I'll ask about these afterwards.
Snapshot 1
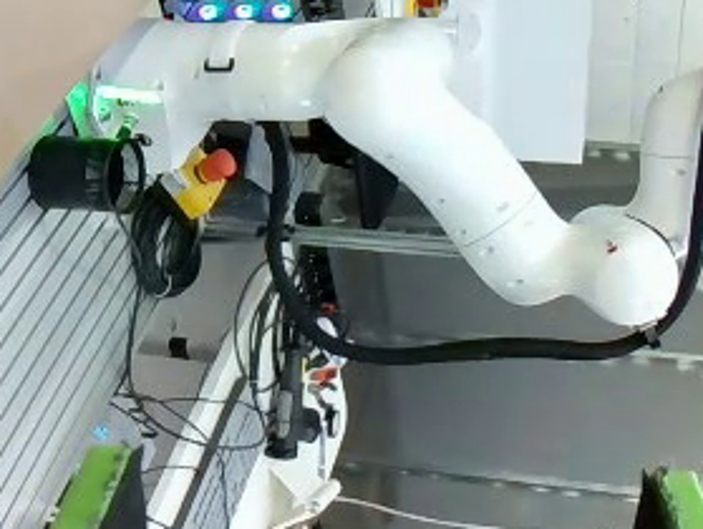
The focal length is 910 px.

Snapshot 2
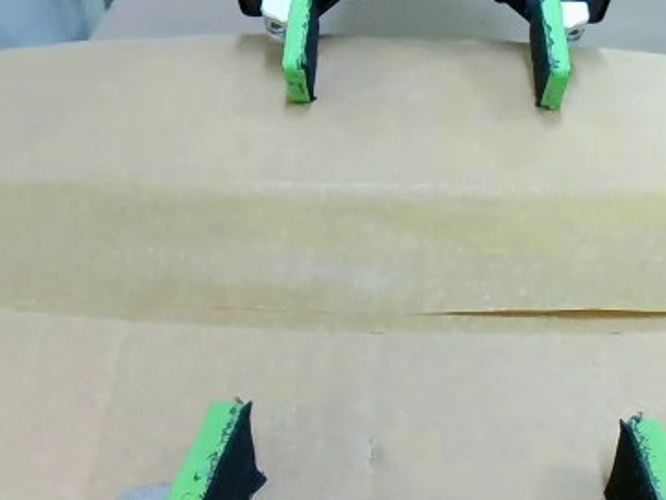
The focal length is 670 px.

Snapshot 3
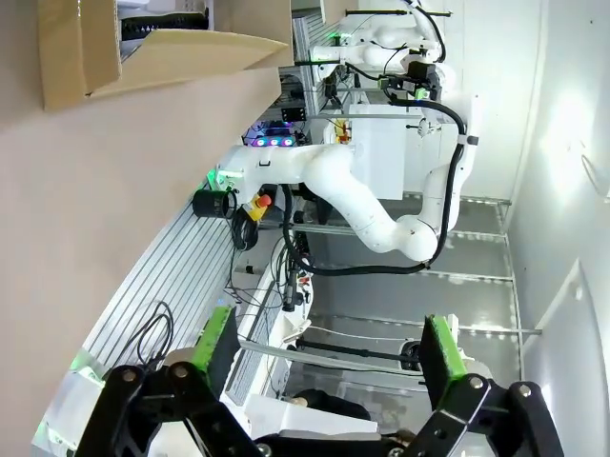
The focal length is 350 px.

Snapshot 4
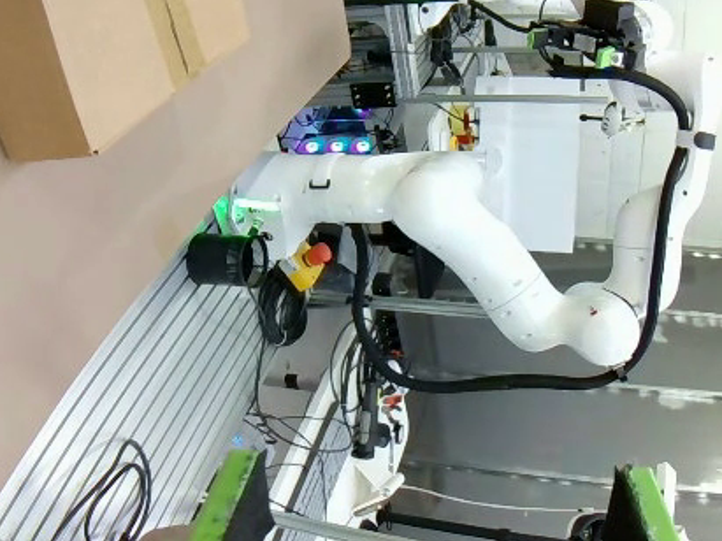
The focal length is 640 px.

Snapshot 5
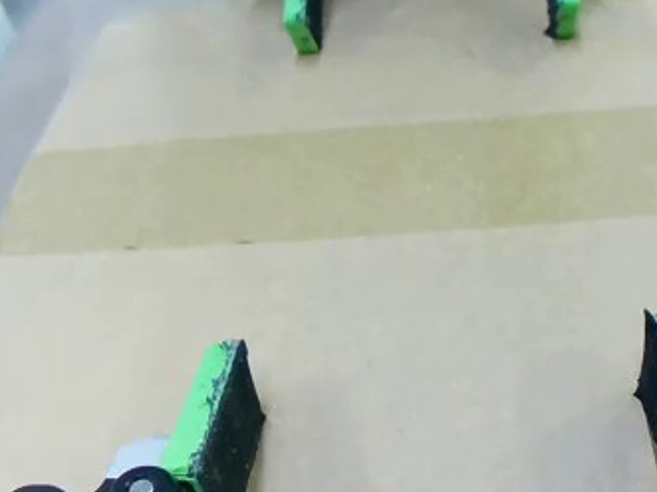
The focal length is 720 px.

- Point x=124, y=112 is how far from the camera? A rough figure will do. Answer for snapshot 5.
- Point x=124, y=112 sits about 0.2 m away.
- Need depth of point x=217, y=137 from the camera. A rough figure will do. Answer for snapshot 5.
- It's roughly 0.2 m from the lens.
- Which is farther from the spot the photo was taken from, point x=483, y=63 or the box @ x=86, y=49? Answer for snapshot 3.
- Point x=483, y=63 is further.
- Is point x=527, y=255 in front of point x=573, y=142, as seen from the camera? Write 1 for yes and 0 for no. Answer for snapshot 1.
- 1
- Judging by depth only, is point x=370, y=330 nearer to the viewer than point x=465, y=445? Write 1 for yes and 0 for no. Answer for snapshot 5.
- 0
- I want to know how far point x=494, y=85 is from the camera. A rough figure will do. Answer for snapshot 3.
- Estimated at 3.2 m.
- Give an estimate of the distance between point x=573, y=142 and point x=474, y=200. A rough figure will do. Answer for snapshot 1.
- I get 1.2 m.
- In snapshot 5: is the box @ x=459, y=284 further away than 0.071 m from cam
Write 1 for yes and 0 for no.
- 1
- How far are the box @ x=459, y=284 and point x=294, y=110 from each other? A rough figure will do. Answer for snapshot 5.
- 0.1 m or so.
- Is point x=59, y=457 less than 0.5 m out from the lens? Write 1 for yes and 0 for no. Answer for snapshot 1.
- 0
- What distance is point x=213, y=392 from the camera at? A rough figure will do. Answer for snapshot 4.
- Depth: 1.0 m.
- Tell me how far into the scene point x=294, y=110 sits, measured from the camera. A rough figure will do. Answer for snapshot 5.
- 0.2 m.
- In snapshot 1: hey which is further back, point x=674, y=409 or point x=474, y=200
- Point x=674, y=409 lies farther out.
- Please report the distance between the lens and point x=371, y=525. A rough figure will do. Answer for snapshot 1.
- The depth is 3.1 m.
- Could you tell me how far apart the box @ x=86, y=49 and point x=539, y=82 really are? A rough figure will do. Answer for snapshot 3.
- Best guess: 4.2 m.
